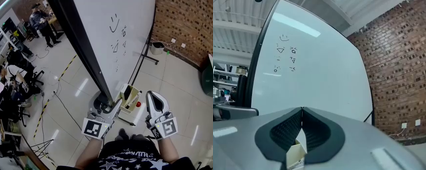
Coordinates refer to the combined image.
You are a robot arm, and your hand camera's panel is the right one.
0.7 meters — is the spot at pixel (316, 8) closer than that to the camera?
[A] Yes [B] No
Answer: [B] No
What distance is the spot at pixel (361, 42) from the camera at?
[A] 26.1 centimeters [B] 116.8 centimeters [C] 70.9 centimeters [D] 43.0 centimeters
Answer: [B] 116.8 centimeters
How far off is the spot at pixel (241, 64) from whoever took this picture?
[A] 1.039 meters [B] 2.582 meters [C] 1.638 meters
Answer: [C] 1.638 meters
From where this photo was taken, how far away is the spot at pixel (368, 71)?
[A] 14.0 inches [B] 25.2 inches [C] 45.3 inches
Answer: [C] 45.3 inches
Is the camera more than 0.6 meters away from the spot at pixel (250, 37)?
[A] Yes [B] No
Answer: [A] Yes
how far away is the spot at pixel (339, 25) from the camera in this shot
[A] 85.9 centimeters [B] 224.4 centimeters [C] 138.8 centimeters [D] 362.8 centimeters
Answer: [C] 138.8 centimeters
